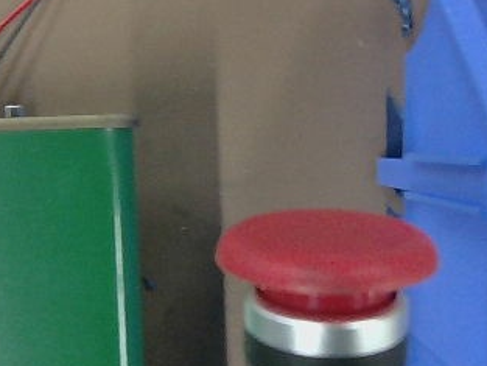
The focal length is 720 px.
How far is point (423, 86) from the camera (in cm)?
31.4
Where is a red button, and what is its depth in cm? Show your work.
Location: (324, 265)
Opposite edges: (220, 265), (436, 265)
Apparent size = 436 - 220 = 216 px
True size ~ 3.9 cm
Distance = focal length * true size / apparent size = 720 * 3.9 / 216 = 13.0 cm
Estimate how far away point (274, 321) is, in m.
0.128
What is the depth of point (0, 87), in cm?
33.8
